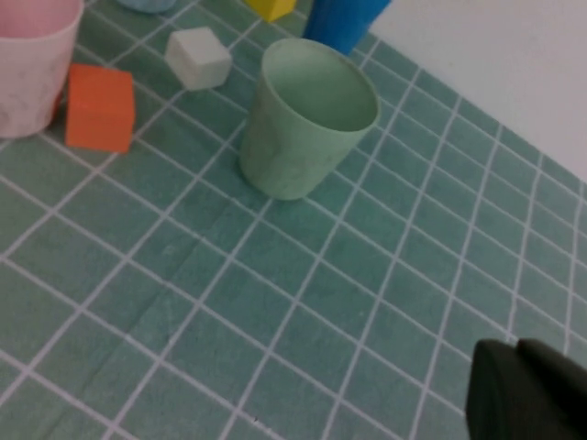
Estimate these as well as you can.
- distance from the spot at (484, 260) to the spot at (310, 50)? Answer in centimetres. A rough figure will do. Don't use digits.
- twenty-two centimetres
- Measure the spot at (512, 133) to the spot at (143, 379), straight line. Answer in centimetres. A rough figure will do. Don't use digits.
- forty-five centimetres
- Point to the sage green cup.
- (307, 124)
